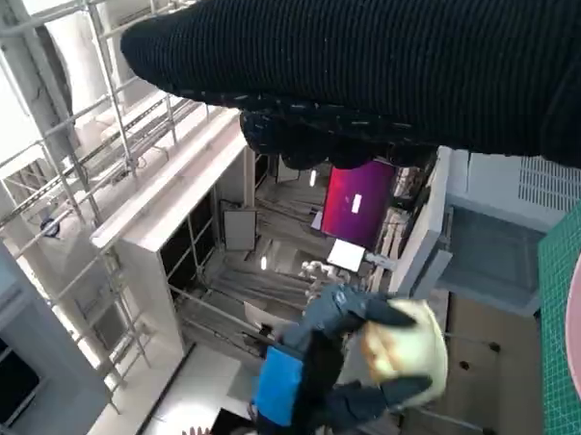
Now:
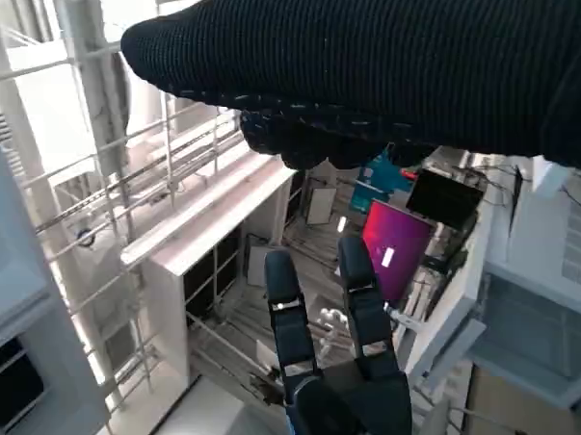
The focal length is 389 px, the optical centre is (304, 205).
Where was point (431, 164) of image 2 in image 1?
hidden
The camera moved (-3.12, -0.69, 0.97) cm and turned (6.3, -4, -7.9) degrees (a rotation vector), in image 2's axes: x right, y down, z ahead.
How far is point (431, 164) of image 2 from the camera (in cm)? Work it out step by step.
Same point in image 1: hidden, so can't triangulate
Depth: about 222.8 cm
